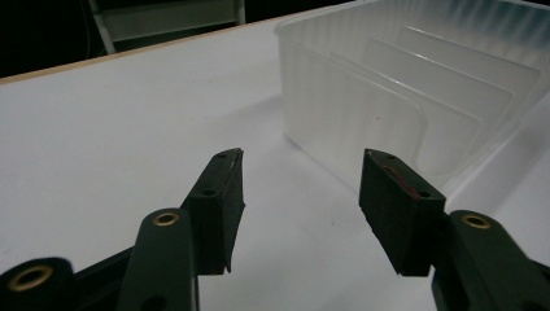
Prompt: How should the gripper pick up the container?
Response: Pinch one of its thin walls near the rim gently, so the plastic doesn't bend or crack, and lift slowly.

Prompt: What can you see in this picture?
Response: A translucent plastic container on a white table, two black gripper fingers, and a pale shelf-like frame in the dark background.

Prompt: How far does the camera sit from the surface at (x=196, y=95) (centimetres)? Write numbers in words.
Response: Twenty-nine centimetres

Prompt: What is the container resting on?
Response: On the white tabletop

